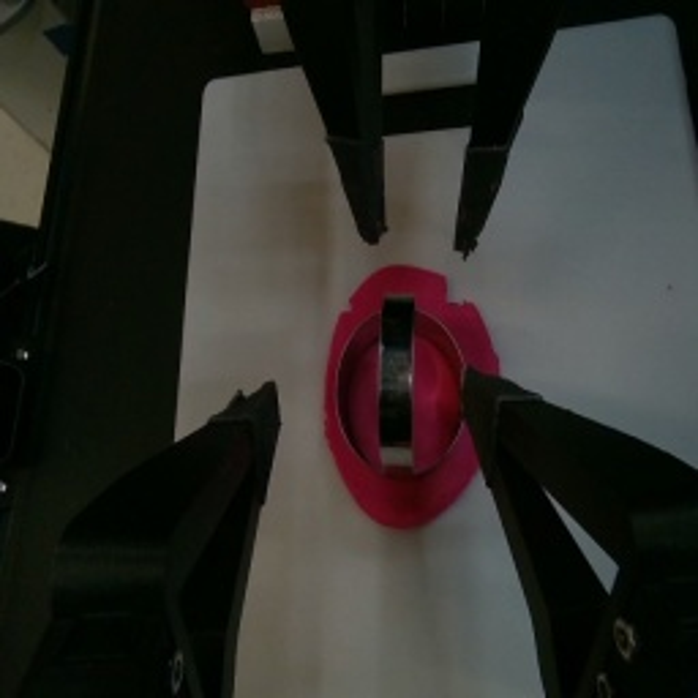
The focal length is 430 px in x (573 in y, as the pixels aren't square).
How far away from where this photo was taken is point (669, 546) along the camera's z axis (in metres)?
0.070

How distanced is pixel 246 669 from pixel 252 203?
0.196 metres

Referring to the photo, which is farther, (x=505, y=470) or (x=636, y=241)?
(x=636, y=241)

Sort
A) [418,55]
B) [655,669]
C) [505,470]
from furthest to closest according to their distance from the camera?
[418,55], [505,470], [655,669]

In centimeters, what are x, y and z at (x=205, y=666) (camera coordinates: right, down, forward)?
(-3.3, 5.5, 9.9)

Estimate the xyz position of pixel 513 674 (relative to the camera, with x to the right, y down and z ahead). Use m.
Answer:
(0.076, 0.110, 0.191)

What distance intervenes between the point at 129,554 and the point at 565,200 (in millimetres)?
242

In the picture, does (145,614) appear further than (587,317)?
No

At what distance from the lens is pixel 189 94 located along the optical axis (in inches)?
11.73

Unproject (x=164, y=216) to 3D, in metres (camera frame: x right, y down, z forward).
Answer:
(-0.118, -0.065, 0.277)

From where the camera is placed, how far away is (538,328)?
0.221 metres

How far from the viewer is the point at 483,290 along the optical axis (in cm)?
23.0

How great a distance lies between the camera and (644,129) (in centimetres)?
23.4

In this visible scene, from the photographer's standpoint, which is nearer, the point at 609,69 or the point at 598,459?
the point at 598,459

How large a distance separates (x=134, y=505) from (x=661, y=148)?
279 millimetres

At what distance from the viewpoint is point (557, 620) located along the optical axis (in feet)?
0.325

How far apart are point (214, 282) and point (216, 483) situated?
7.15 inches

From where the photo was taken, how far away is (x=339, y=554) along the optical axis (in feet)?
0.708

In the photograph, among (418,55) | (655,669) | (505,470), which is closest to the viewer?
(655,669)

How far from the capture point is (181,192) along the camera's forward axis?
280 mm

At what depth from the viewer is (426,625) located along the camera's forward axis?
7.94 inches

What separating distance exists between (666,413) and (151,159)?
12.67 inches

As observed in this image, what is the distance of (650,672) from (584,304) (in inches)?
7.01
